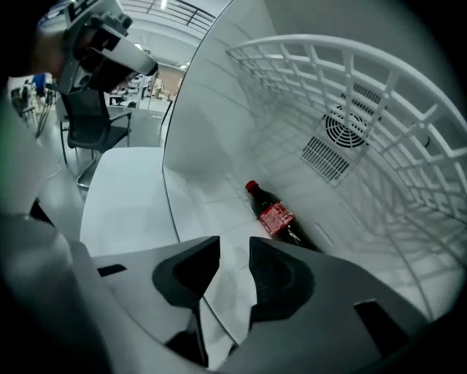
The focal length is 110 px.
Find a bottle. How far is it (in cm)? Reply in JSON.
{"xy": [279, 222], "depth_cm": 19.4}
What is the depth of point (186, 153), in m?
0.226
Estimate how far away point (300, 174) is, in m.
0.217
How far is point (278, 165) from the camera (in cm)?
25.3
